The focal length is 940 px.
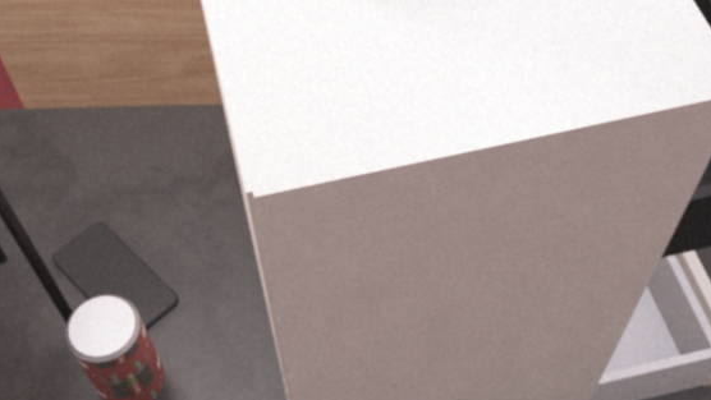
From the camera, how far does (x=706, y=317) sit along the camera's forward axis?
856mm

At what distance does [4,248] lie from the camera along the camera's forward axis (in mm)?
1003

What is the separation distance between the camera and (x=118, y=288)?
3.161 feet

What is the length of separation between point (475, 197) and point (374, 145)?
6.8 centimetres

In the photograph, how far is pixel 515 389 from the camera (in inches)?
29.29

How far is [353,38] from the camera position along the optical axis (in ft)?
1.651

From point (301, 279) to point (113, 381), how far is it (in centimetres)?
38.2

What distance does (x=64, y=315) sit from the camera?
0.918 metres

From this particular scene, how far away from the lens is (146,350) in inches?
33.08

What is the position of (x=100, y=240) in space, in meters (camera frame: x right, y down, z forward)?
(-0.273, 0.044, 0.996)

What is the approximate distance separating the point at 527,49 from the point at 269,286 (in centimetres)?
19.1

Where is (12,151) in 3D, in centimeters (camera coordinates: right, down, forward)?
(-39.8, -5.6, 107.7)

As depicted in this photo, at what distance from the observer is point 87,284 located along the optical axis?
96.7 cm
